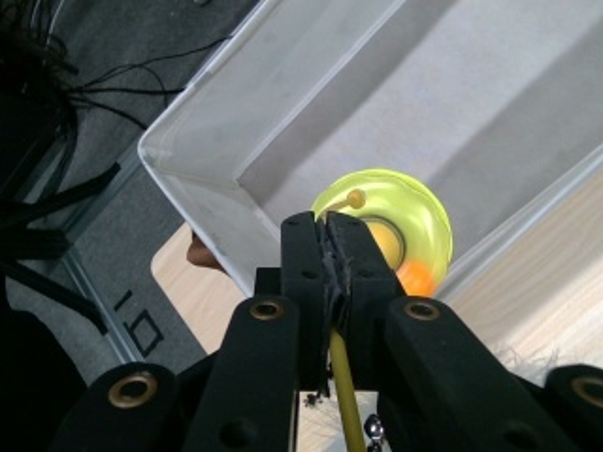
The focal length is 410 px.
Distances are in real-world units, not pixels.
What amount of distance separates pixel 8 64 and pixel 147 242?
825 mm

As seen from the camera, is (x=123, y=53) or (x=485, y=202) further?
(x=123, y=53)

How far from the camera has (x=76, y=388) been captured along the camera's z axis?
1.194 m

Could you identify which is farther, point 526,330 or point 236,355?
point 526,330

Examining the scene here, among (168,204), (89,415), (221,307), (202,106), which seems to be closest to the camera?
(89,415)

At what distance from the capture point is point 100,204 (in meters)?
1.408

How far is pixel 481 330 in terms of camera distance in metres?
0.443

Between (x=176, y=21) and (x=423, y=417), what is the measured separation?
1554mm

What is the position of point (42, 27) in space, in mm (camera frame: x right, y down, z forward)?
(-1038, -797, 1583)

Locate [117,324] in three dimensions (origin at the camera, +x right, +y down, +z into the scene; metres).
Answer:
(-0.619, 0.333, 1.348)

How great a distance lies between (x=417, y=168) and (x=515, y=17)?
188mm

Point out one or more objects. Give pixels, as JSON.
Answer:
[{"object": "thin yellow string", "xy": [342, 371]}]

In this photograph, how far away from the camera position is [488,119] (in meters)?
0.449

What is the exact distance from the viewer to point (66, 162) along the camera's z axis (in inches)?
58.22

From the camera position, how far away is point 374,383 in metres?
0.087

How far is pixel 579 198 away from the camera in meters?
0.422

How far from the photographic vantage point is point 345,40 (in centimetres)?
48.2

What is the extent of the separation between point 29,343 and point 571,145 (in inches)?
56.04
